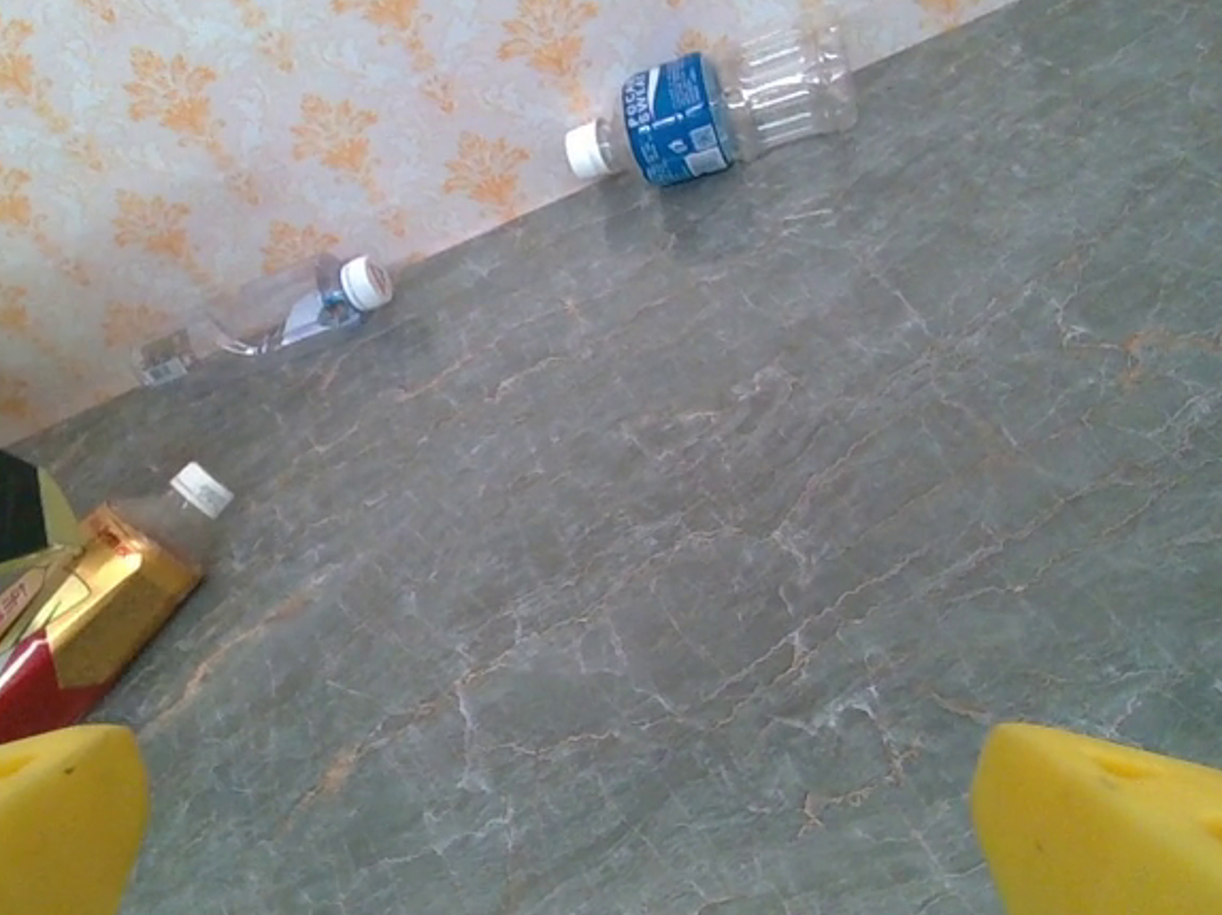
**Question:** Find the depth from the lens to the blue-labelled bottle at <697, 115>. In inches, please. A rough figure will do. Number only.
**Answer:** 18

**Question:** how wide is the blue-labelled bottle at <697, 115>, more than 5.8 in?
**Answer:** No.

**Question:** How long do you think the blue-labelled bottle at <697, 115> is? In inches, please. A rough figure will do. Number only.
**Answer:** 6

